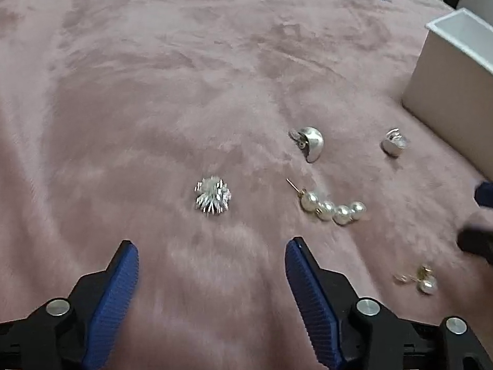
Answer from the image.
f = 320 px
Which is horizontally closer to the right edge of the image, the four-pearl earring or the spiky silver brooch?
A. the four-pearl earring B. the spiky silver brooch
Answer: A
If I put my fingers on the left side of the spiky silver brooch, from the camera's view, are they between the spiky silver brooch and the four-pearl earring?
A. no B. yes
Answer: A
